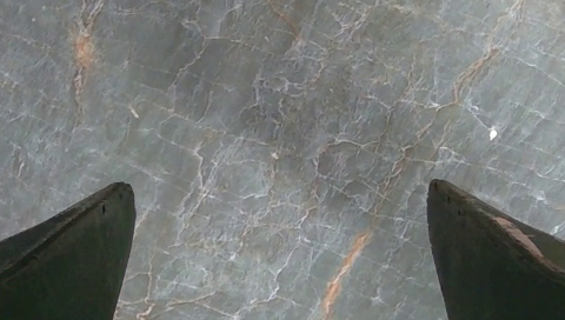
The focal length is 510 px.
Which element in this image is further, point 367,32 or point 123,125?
point 123,125

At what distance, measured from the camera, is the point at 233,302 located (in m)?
0.287

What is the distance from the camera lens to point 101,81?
9.56 inches

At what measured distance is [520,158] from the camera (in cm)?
25.0

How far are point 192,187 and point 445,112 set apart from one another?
5.15 inches

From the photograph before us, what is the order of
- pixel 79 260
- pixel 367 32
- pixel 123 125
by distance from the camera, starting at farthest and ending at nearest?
pixel 123 125 > pixel 367 32 > pixel 79 260

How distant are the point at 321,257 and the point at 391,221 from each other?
0.041 metres

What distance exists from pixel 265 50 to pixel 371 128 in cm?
6.4

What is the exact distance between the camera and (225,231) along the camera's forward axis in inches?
10.63

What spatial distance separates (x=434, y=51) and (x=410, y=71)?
1.4cm

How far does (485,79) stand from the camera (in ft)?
0.775

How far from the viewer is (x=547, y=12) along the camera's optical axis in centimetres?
22.4

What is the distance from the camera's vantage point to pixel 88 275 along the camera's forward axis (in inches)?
4.52

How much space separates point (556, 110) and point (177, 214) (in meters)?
0.195

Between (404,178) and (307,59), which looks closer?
(307,59)

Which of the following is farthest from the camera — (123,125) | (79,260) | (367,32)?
(123,125)

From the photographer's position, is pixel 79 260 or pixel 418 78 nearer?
pixel 79 260

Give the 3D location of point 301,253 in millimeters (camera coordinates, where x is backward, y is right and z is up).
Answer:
(-273, 10, -49)

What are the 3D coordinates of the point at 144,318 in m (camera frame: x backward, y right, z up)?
(-0.292, -0.078, -0.089)

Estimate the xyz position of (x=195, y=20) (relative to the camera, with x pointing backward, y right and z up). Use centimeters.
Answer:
(-23.1, -4.0, 6.4)

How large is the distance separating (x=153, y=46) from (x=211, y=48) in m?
0.027

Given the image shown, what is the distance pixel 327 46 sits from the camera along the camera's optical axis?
233 mm

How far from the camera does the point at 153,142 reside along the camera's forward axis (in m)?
0.253
